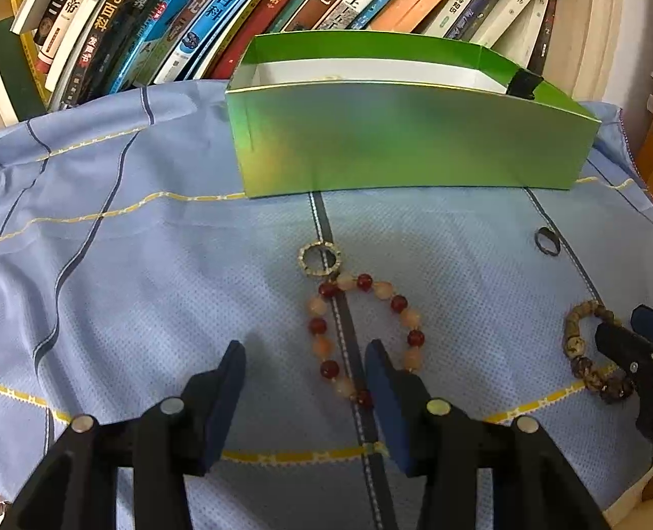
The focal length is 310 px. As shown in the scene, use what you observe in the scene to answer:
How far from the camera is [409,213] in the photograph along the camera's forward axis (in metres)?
0.186

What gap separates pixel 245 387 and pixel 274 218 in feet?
0.331

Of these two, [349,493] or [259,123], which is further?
[259,123]

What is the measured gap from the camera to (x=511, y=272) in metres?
0.159

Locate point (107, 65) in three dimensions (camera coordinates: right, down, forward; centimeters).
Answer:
(-24.8, -23.4, 23.9)

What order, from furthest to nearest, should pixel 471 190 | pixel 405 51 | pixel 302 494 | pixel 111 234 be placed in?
pixel 405 51 → pixel 471 190 → pixel 111 234 → pixel 302 494

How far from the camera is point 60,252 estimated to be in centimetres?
16.2

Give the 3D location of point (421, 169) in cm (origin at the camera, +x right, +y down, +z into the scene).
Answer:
(6.2, -6.1, 18.9)

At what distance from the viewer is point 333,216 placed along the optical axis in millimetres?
183

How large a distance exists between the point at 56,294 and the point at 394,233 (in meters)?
0.209

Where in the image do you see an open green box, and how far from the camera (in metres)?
(406, 144), 0.173 metres

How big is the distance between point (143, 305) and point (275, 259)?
7.5cm

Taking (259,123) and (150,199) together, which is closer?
(259,123)

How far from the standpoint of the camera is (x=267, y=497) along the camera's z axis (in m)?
0.091

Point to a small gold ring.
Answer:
(318, 260)

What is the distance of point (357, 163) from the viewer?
0.181m

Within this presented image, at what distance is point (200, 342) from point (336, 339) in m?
0.061

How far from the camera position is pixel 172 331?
13.2cm

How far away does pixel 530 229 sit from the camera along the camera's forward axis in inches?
7.11
